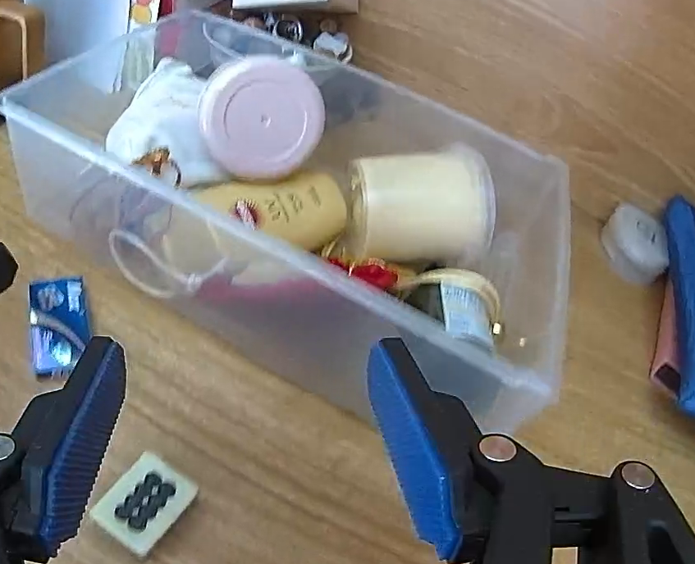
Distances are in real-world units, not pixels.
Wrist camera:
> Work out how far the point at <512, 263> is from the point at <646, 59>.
19.3 cm
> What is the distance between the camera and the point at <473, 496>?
7.7 cm
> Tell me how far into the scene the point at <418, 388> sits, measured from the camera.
10.3 cm
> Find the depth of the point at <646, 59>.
30.1 cm
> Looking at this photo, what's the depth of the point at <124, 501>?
14.9 cm
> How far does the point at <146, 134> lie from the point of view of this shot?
23.1 cm
